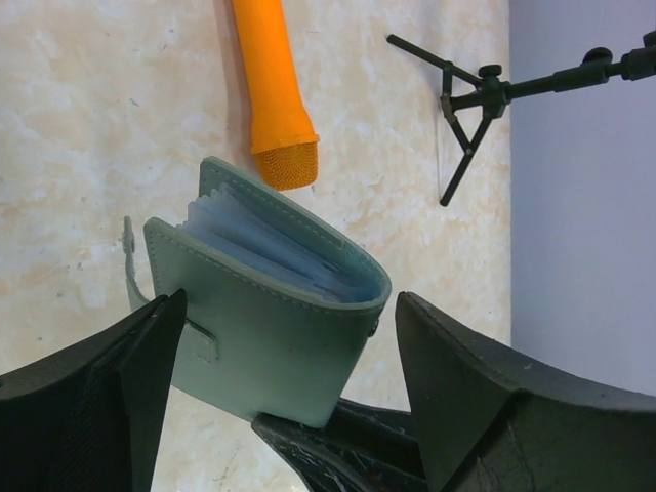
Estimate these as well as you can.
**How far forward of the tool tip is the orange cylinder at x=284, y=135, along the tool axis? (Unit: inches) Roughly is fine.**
About 7 inches, forward only.

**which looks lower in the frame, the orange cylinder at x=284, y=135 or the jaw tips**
In the frame, the jaw tips appear lower than the orange cylinder at x=284, y=135.

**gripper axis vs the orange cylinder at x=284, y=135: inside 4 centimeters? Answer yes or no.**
no

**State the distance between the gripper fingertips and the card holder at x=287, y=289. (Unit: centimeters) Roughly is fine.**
Close to 2 centimeters.

